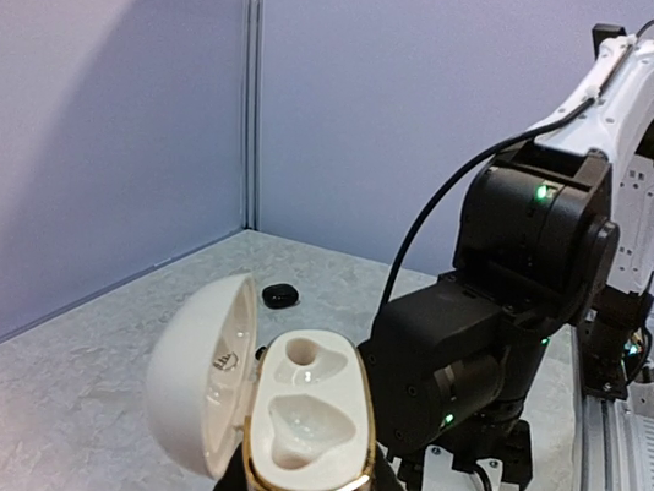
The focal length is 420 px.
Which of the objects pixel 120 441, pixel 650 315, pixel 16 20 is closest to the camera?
pixel 120 441

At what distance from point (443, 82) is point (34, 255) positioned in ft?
2.481

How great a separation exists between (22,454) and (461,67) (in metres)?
0.859

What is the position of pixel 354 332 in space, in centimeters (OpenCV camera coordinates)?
(3.9, 12.2, 57.7)

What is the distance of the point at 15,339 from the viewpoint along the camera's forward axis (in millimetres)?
471

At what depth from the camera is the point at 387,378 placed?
0.181 meters

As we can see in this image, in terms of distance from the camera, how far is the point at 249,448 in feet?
0.214

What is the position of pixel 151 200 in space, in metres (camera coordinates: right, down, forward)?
(-0.326, -0.085, 0.727)

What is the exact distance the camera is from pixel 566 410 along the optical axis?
0.423 meters

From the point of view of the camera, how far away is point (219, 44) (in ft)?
2.581

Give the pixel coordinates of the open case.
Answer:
[300,429]

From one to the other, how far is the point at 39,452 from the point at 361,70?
810 millimetres

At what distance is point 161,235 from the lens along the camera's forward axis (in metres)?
0.766

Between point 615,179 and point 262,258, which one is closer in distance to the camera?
point 615,179

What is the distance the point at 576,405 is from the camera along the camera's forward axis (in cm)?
42.7

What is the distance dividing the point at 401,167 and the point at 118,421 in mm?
661

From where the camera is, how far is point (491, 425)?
0.224m

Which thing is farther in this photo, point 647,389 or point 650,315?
point 650,315
